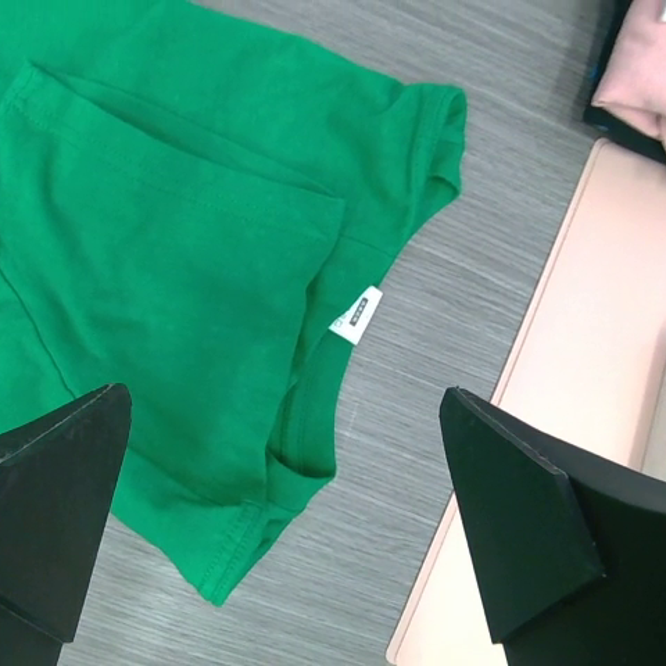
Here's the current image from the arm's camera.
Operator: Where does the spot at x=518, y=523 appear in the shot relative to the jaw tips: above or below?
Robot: Below.
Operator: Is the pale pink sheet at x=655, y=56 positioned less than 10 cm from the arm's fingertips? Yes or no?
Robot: No.
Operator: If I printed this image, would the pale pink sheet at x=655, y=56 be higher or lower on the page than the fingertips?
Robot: Higher.
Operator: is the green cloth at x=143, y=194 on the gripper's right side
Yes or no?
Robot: No.
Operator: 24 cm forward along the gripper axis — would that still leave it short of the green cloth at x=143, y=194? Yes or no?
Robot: No.
